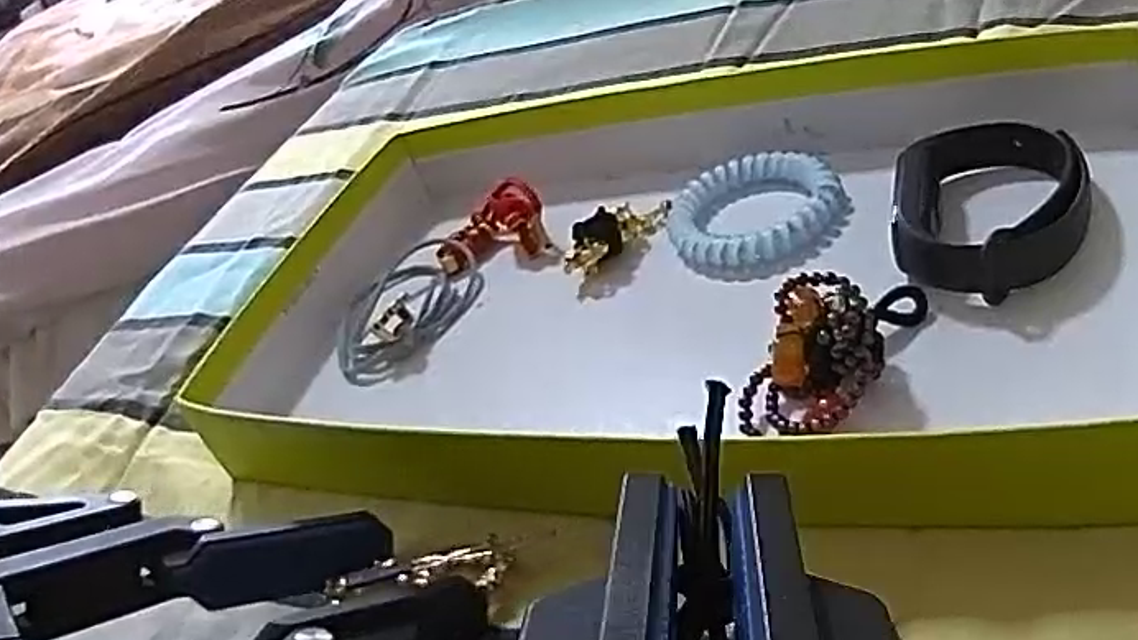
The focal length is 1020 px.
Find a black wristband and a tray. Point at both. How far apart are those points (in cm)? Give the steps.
Black wristband: pixel (1043, 242), depth ≈ 24.0 cm
Tray: pixel (1079, 369), depth ≈ 22.2 cm
Difference across the image ≈ 3.0 cm
Depth difference = 24.0 - 22.2 = 1.8 cm
Straight-line distance = √(difference across the image² + depth difference²) = √(3.0² + 1.8²) = 3.5 cm
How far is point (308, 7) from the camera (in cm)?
93.2
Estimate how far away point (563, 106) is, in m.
0.35
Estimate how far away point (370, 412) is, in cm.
29.6
